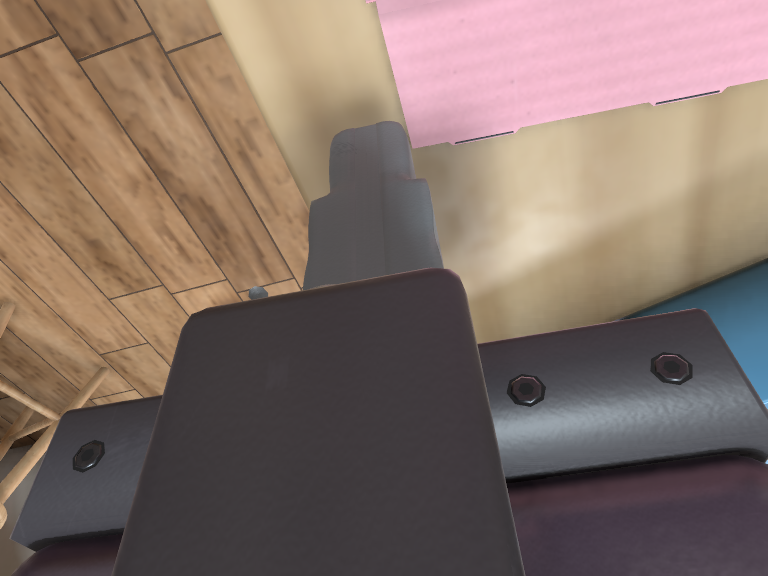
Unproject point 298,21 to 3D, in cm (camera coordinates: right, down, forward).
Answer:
(-2.9, -9.0, 18.3)

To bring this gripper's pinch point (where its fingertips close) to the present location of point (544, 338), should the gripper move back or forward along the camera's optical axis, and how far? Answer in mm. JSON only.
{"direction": "back", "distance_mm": 81}

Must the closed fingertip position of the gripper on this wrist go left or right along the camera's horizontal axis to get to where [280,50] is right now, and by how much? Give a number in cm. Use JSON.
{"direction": "left", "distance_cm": 3.4}

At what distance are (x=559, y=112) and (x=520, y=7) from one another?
4.2cm

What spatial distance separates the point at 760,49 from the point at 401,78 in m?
0.13

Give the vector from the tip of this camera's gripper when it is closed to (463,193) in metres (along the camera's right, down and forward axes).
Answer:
(0.036, -0.006, 0.076)

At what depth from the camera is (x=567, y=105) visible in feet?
0.66

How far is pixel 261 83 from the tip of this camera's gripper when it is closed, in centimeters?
7.2

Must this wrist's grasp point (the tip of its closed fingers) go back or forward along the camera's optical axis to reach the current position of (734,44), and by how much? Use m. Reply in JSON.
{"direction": "forward", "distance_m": 0.034}

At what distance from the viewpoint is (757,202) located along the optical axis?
23.7cm

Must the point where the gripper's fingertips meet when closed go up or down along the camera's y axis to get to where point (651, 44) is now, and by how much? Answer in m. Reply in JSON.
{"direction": "up", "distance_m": 0.050}

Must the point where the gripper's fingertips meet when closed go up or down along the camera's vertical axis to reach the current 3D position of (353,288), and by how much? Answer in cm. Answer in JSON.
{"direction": "down", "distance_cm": 3.4}

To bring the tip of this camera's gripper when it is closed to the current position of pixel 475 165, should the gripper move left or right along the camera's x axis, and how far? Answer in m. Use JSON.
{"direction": "right", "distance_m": 0.040}

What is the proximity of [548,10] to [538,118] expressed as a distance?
38mm

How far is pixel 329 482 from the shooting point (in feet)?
0.14

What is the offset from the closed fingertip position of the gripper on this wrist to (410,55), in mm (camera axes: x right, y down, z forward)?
(11, -47, 34)

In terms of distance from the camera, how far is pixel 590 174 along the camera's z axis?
0.23 meters

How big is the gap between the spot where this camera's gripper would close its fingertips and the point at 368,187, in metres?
0.03

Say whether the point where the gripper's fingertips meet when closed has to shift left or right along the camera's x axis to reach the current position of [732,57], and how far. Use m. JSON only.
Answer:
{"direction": "right", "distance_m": 0.126}

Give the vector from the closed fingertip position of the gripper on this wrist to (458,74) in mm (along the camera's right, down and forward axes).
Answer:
(29, -42, 39)
